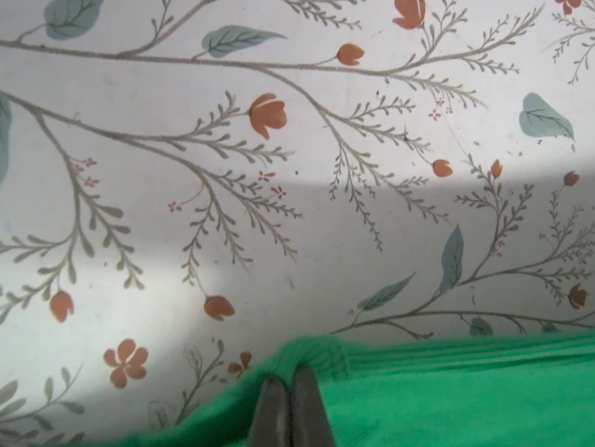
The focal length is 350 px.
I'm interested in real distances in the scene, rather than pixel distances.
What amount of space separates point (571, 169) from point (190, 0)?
18.0 cm

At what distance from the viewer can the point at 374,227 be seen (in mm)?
146

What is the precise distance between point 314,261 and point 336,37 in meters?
0.085

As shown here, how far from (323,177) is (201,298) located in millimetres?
65

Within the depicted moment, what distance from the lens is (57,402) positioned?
134 mm

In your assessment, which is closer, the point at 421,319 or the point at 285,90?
the point at 285,90

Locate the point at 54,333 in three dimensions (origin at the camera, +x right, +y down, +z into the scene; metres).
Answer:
(-0.089, 0.037, 0.131)

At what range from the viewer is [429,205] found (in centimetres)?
14.9

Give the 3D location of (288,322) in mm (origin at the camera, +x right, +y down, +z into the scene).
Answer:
(-4, 37, 145)

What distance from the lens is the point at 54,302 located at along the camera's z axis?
12.9cm

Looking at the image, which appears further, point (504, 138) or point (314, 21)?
point (504, 138)

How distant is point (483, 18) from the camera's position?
0.142 meters

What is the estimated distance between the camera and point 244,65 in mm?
129

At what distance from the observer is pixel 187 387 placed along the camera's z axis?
5.57 inches

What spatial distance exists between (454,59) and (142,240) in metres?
0.145

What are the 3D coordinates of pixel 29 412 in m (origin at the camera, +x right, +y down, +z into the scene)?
(-0.098, 0.064, 0.133)

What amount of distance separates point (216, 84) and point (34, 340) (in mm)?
110

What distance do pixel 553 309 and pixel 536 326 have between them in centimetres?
1.1

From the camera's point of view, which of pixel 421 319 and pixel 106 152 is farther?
pixel 421 319

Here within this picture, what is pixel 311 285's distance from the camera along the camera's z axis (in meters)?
0.145

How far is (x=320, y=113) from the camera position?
0.136m
